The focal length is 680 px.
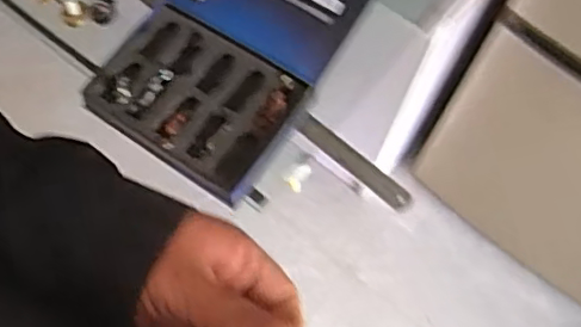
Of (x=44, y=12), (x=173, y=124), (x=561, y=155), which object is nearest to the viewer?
(x=173, y=124)

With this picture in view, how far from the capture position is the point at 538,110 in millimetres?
1270

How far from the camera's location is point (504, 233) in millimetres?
1503

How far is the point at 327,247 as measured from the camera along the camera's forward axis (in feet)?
5.186

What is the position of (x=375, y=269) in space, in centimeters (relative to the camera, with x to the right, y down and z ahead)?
(17.8, 22.9, 157.6)

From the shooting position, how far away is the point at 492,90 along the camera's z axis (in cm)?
132.8

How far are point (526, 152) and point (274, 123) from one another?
2.193 ft

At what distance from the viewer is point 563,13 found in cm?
120.2

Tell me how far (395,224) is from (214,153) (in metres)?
0.847

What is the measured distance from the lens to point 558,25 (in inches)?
47.45

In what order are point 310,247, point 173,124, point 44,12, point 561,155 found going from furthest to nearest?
point 310,247 → point 561,155 → point 44,12 → point 173,124

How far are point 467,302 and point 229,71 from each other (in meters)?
0.903

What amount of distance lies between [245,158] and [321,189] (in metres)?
0.776

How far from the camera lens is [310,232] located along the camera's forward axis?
1581 mm

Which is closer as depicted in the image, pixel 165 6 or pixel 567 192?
pixel 165 6

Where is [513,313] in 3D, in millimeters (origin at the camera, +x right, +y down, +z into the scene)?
(446, 302, 1526)

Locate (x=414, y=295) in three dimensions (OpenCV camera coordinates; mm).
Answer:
(257, 280, 1562)

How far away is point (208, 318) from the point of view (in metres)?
0.336

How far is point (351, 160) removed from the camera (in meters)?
0.860

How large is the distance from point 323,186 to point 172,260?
1259 millimetres

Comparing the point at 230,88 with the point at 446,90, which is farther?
the point at 446,90

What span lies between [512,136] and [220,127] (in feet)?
2.369
